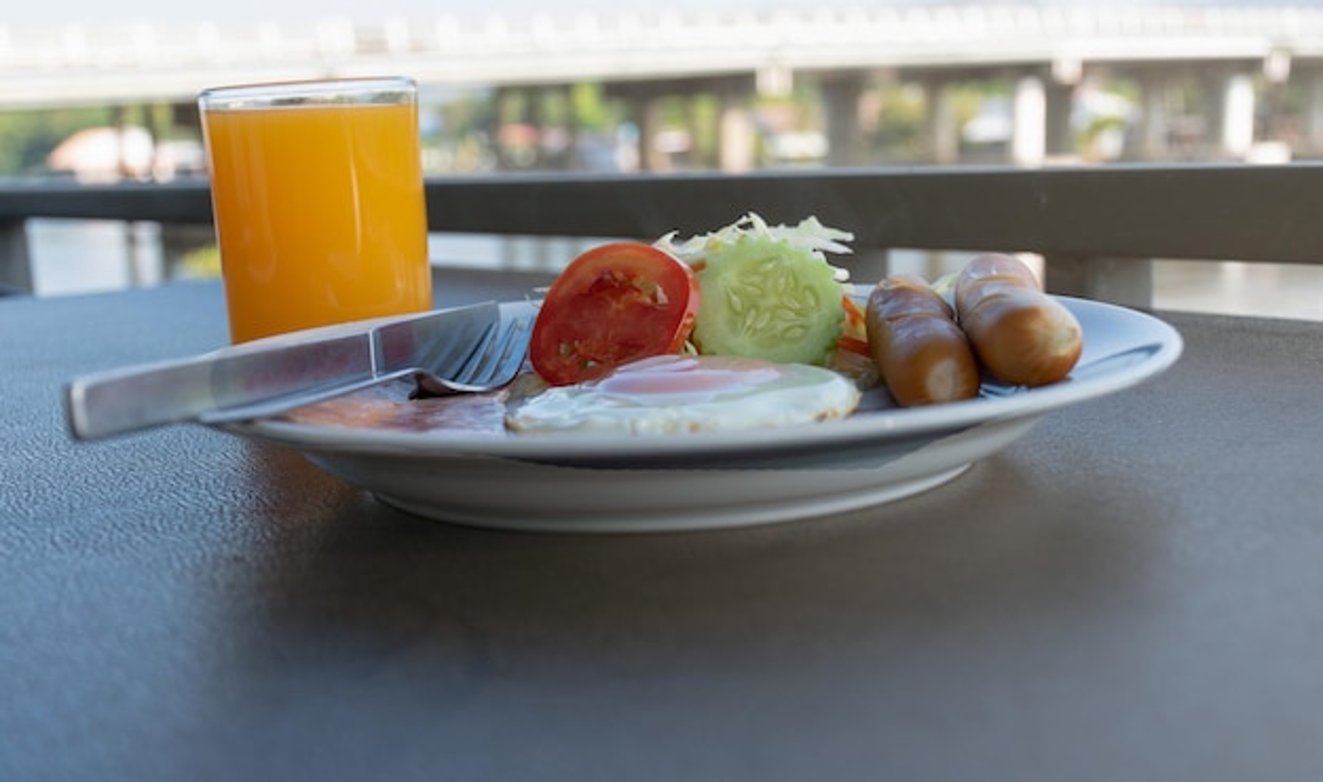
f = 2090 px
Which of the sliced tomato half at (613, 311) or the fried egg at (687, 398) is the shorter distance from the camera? the fried egg
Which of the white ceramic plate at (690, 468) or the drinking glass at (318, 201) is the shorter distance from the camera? the white ceramic plate
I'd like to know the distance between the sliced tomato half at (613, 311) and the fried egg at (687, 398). roughly 12.6 cm
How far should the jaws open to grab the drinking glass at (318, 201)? roughly 7.1 cm
